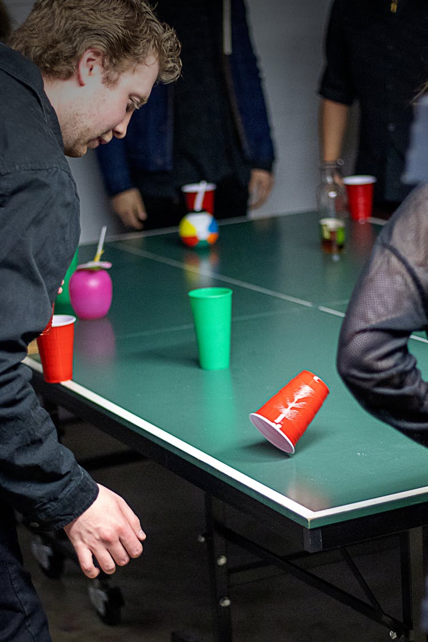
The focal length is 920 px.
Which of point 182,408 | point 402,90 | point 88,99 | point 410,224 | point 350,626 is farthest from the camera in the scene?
point 402,90

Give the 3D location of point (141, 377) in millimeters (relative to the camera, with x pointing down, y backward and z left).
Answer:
(116, -1883, 148)

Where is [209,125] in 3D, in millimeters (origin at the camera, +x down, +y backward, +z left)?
(-899, -4230, 20)

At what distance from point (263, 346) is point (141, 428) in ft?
1.60

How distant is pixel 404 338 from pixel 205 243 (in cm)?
211

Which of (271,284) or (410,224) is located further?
(271,284)

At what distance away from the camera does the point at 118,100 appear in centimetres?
139

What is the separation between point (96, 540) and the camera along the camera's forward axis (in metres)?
1.26

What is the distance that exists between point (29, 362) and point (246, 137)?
2.44 meters

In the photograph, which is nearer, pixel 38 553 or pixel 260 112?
pixel 38 553

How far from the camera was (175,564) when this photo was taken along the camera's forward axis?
2732 mm

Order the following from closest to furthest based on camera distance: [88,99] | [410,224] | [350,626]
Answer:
[410,224], [88,99], [350,626]

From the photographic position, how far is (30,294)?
1.14 m

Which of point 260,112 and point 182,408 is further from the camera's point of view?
point 260,112

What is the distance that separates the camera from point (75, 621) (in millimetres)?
2445

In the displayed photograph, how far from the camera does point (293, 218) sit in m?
3.53

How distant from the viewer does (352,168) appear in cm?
543

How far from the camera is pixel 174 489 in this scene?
325 centimetres

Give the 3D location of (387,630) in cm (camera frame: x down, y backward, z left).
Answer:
(76, -226, -43)

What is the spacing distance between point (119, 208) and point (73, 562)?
1.77m

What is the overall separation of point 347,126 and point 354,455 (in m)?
4.24

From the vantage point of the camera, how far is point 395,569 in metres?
2.58

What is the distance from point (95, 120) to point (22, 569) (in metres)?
0.67
